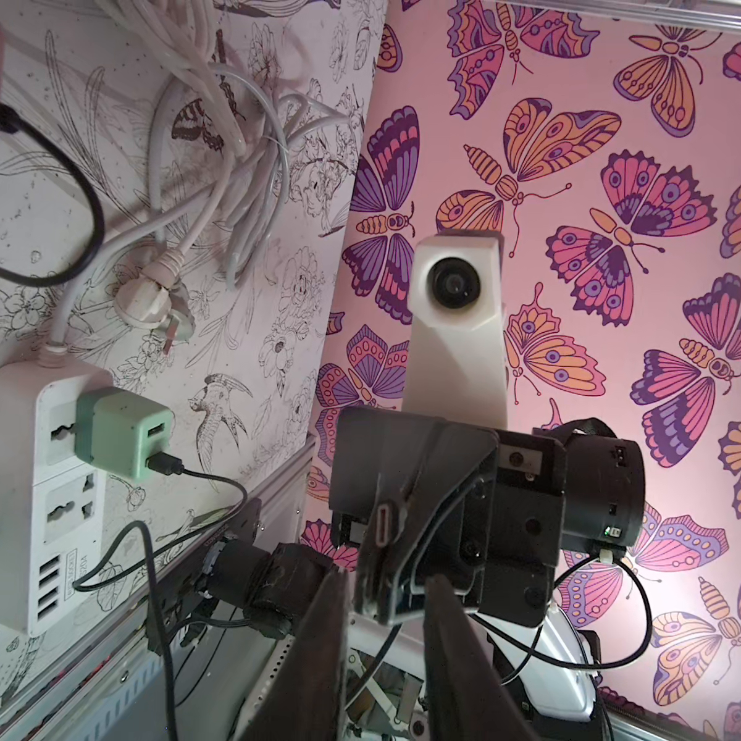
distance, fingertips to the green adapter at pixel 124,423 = 207 millimetres
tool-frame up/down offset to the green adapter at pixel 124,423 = down 47 millimetres
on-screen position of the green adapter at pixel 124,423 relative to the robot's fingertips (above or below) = above
